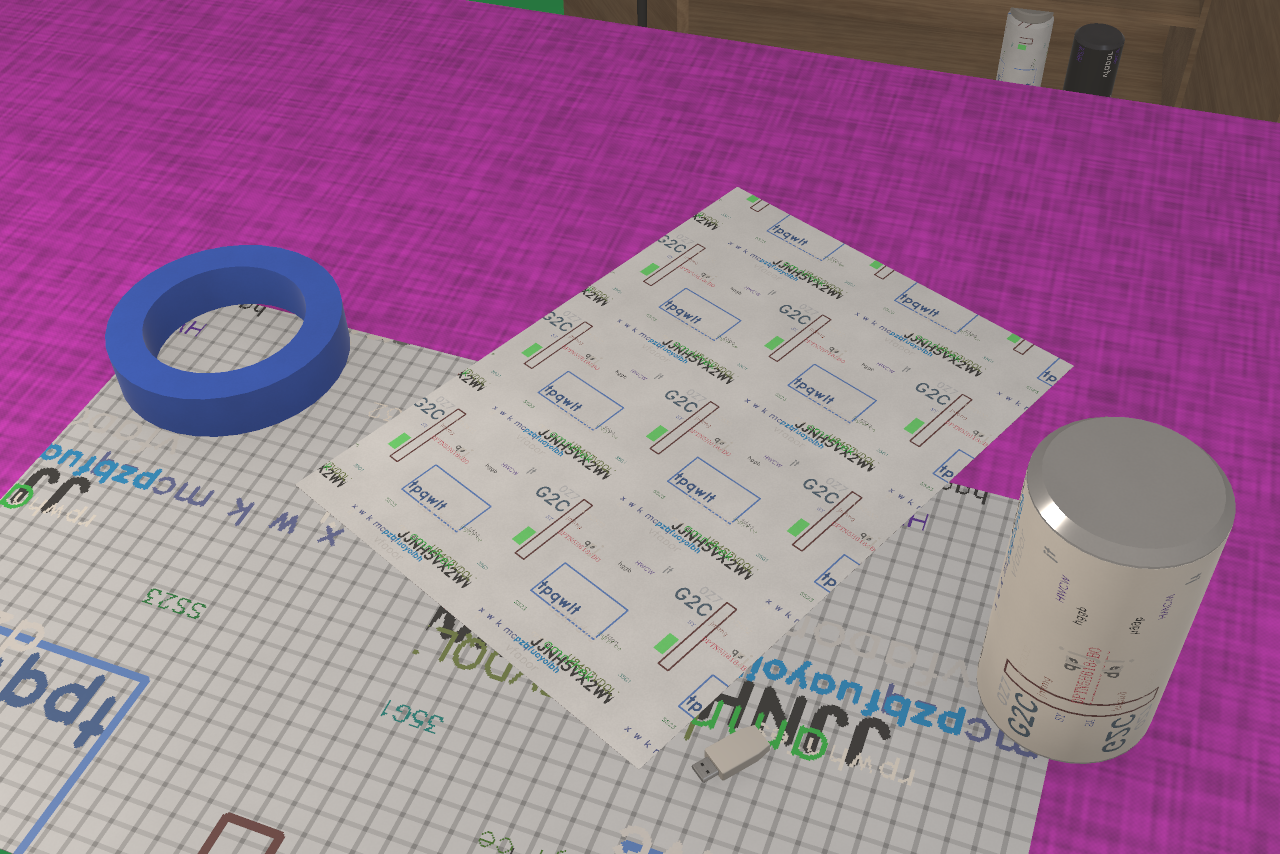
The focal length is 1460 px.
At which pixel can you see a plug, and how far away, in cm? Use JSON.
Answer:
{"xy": [732, 754], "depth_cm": 53.9}

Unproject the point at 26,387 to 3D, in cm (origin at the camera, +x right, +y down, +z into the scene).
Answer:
(-29.1, -1.9, 69.3)

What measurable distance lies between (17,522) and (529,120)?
366mm

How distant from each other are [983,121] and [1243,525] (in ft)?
1.017

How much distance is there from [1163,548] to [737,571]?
196mm

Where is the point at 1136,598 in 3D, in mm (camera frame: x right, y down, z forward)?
(158, 55, 465)

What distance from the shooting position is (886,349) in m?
0.700

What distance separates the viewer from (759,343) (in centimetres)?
70.4

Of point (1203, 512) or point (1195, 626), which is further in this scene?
point (1195, 626)

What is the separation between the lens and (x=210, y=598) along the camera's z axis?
601 millimetres

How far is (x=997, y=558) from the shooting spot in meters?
0.609

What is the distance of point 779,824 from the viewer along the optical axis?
1.722 ft

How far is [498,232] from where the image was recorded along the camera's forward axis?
77.0 cm

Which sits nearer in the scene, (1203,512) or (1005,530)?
(1203,512)

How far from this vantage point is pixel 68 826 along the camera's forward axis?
52.9cm

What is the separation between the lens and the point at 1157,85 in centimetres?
209.9

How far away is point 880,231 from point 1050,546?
326mm

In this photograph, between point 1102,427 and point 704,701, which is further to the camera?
point 704,701
